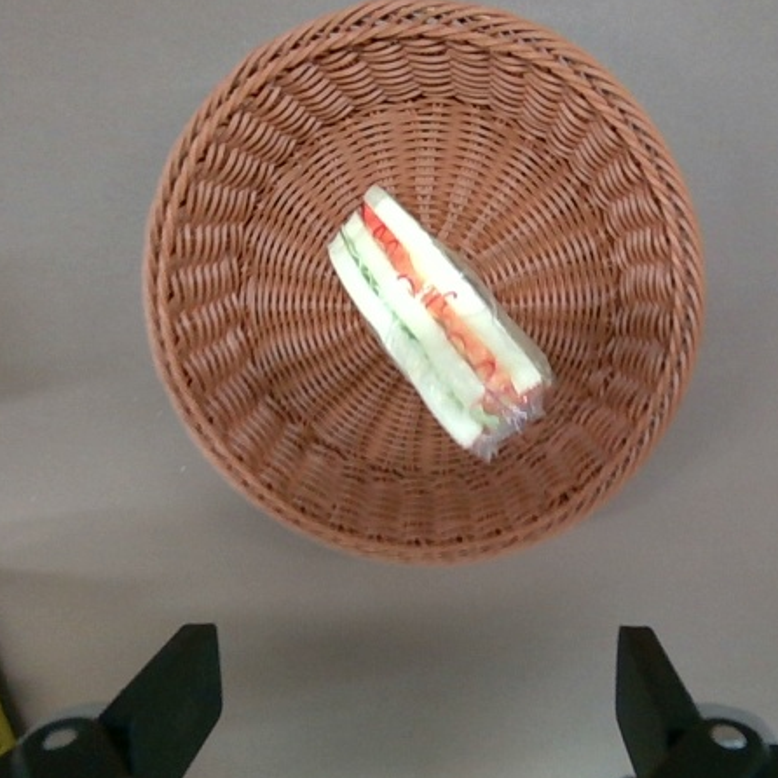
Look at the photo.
In gripper-forward terms, how far away is the round reddish-brown woven wicker basket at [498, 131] from the tips?
Answer: Approx. 23.5 cm
Gripper needs to face the round reddish-brown woven wicker basket. What's the shift across and up/down?
Answer: Right by 2.6 cm, up by 17.2 cm
